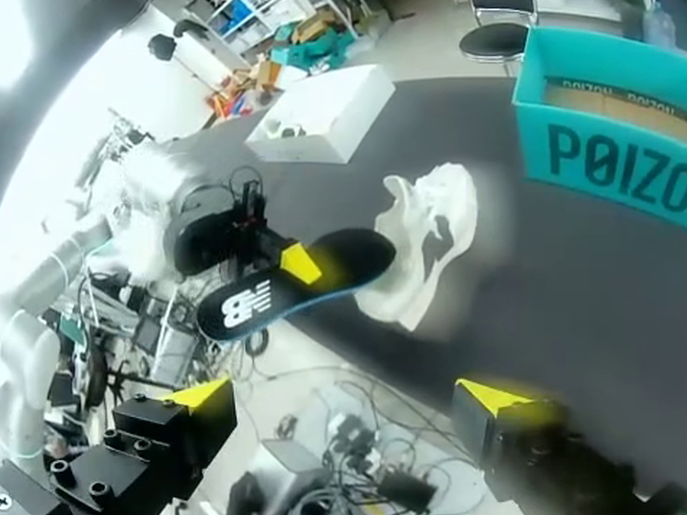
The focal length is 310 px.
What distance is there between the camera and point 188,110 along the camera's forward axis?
4.043 m

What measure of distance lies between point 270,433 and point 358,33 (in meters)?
3.911

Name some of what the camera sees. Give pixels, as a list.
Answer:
- teal box (625, 163)

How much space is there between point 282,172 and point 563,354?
0.806 meters

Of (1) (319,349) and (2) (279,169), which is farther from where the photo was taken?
(1) (319,349)

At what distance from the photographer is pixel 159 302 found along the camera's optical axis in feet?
7.189

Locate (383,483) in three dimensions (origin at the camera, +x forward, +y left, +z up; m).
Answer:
(0.875, -0.142, -0.817)

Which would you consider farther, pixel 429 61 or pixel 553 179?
pixel 429 61

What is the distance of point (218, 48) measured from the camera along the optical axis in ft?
12.733

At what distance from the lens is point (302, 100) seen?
81.7cm

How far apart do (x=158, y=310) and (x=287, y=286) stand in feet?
7.940

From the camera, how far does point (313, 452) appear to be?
43.45 inches

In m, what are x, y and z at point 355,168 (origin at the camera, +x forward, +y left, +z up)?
(0.677, -0.027, 0.205)

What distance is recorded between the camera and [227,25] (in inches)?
140.43

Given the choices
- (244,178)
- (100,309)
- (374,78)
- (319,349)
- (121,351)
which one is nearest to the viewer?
(374,78)

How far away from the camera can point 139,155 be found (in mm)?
371

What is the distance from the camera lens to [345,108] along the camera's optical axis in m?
0.648

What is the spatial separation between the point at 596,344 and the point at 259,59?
15.853 ft
